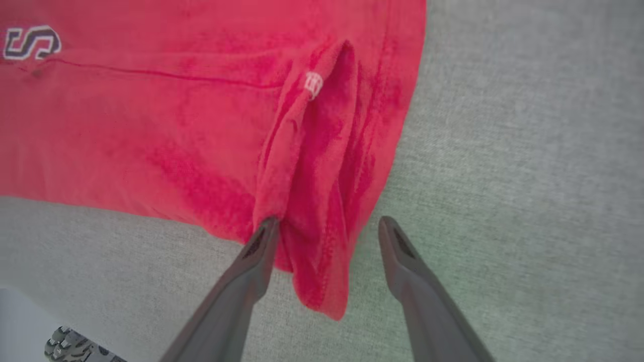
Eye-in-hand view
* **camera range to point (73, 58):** 143 mm
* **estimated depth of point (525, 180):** 106 mm
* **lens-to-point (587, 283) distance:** 103 mm
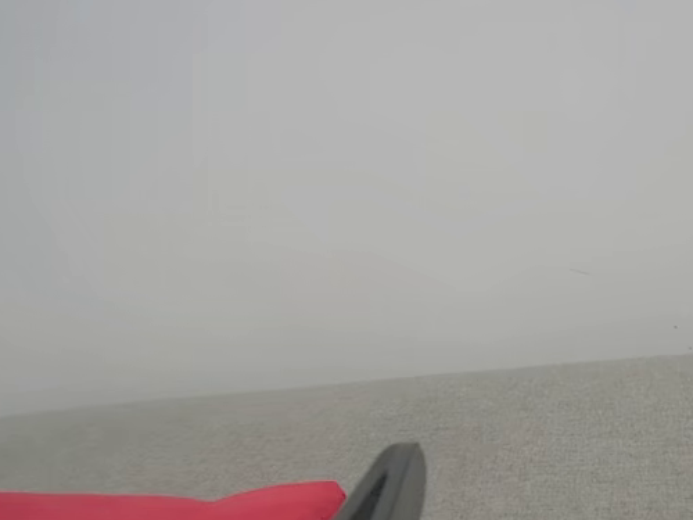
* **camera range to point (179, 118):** 694 mm
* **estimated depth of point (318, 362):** 741 mm
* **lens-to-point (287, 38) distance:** 638 mm
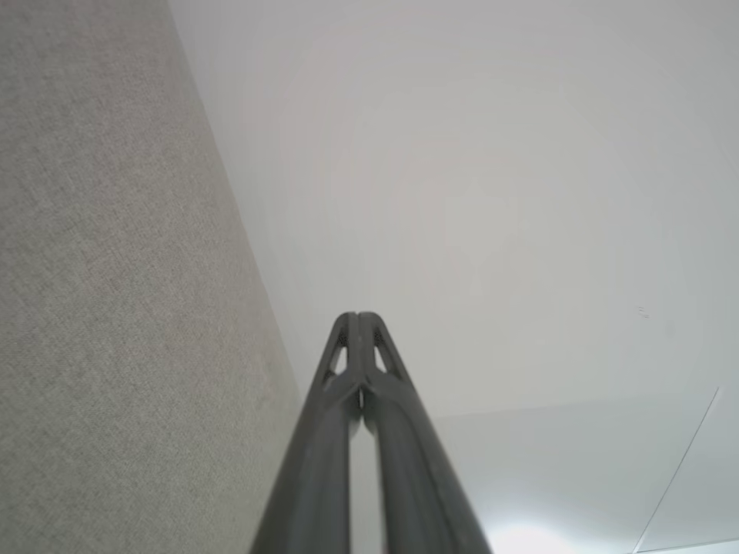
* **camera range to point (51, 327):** 168 mm
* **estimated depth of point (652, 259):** 579 mm
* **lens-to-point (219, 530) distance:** 283 mm
